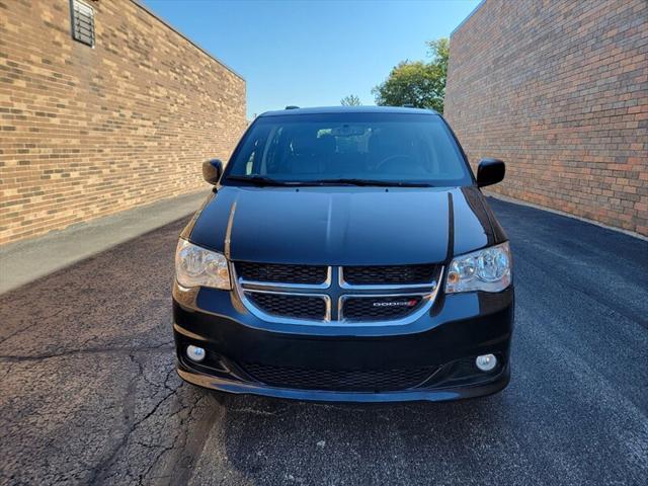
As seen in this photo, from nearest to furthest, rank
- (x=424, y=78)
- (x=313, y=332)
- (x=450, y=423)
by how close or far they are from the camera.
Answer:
(x=313, y=332) → (x=450, y=423) → (x=424, y=78)

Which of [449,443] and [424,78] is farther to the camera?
[424,78]

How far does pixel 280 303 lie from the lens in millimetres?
1784

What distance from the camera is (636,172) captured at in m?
6.08

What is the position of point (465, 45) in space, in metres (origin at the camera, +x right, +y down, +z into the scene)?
(5.63, -7.88, 15.53)

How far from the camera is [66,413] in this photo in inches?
84.0

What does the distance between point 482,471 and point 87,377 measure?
2.34 metres

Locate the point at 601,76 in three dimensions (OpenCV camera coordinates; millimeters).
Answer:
(4969, -2978, 6973)

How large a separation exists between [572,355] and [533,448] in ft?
3.71

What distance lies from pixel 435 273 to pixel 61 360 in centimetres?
255

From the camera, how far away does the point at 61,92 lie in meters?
6.02

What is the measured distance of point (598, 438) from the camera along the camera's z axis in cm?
195

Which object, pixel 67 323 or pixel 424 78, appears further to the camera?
pixel 424 78

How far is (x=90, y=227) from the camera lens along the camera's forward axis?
6594 millimetres

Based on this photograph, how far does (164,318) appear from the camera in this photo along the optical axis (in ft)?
10.9

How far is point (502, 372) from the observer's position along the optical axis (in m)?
1.87

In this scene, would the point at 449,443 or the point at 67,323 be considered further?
the point at 67,323

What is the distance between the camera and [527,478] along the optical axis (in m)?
1.72

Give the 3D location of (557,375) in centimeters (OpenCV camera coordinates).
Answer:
(150, 85, 251)

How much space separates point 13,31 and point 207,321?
5.74m

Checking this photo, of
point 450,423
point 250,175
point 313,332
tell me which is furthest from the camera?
point 250,175

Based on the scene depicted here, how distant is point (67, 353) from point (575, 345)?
12.1 ft

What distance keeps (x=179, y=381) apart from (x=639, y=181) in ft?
23.1
